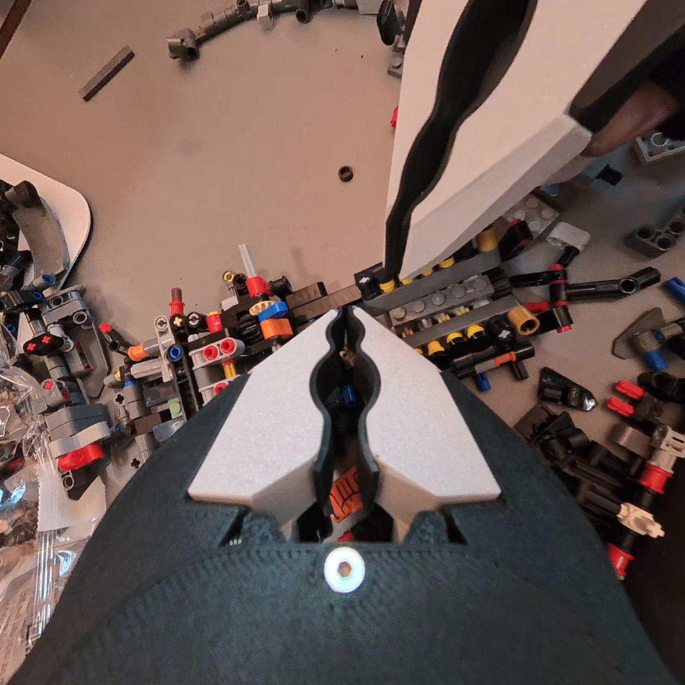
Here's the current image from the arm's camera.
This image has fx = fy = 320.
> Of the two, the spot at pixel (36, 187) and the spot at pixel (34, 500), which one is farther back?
The spot at pixel (36, 187) lies farther out.
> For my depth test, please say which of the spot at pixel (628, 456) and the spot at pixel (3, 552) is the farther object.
Looks like the spot at pixel (3, 552).
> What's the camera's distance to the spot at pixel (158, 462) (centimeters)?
Estimated at 7.0 cm.
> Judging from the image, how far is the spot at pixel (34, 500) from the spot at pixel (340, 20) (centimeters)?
About 31.4 cm, straight-line.
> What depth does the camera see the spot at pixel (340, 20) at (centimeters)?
19.2 cm, roughly.
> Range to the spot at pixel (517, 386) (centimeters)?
14.1 cm, roughly.
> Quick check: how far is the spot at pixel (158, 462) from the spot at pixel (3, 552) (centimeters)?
Around 18.1 cm, point to point.
